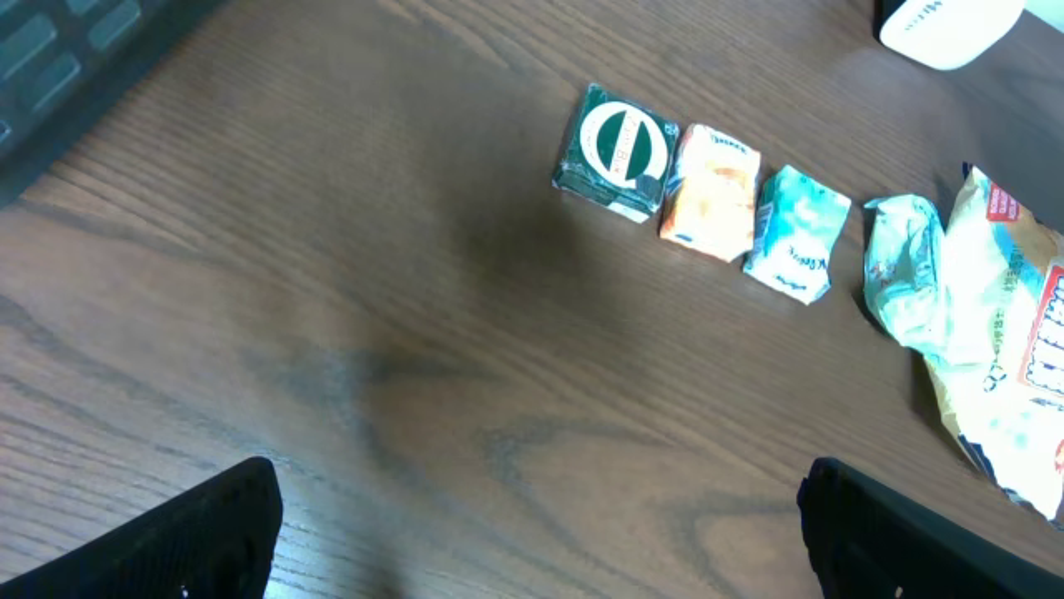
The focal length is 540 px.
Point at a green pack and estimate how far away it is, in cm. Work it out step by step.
Position in the image: (615, 163)
Edges: (569, 132), (665, 174)
Apparent size = √((665 − 569)² + (174 − 132)²) = 105 px
Physical size ≈ 6.1 cm
Distance from the camera = focal length × physical size / apparent size = 540 × 6.1 / 105 = 31.4 cm
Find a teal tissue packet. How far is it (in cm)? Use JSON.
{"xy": [903, 258], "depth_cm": 35.3}
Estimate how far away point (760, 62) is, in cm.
39.8
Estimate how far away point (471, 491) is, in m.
0.267
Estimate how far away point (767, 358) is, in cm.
33.4
